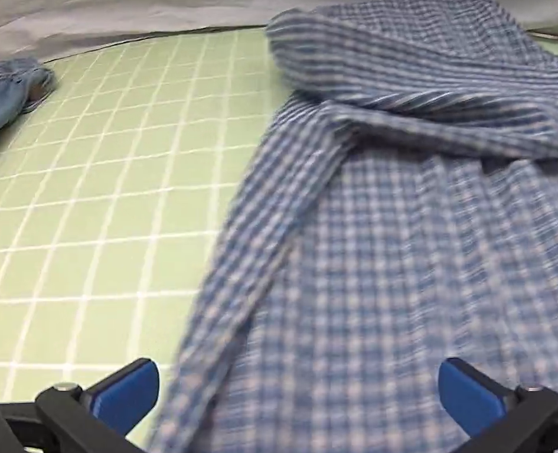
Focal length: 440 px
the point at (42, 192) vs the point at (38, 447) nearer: The point at (38, 447).
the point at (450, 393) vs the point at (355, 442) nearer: The point at (450, 393).
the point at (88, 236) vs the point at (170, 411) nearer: The point at (170, 411).
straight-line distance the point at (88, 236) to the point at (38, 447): 23 centimeters.
